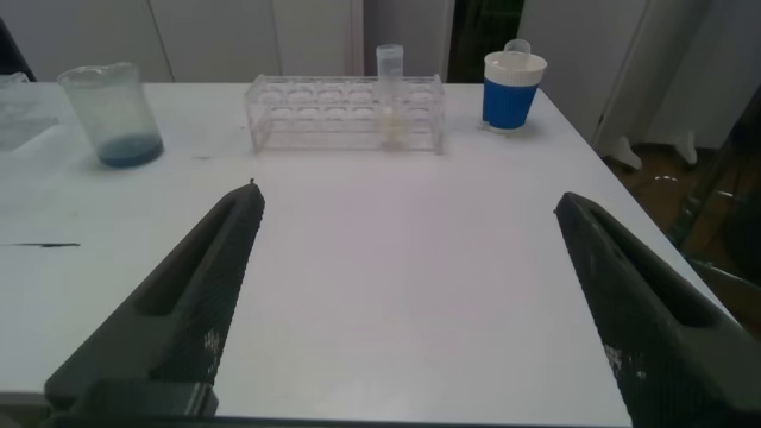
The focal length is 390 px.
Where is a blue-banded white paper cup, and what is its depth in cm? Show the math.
Location: (514, 69)
Edges: (491, 127), (523, 40)
Apparent size = √((523 - 491)² + (127 - 40)²) = 93 px
Real size ≈ 11.6 cm
Distance from the camera = focal length × real size / apparent size = 390 × 11.6 / 93 = 48.6 cm
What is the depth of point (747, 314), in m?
1.112
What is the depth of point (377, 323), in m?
0.294
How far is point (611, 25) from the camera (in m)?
1.361
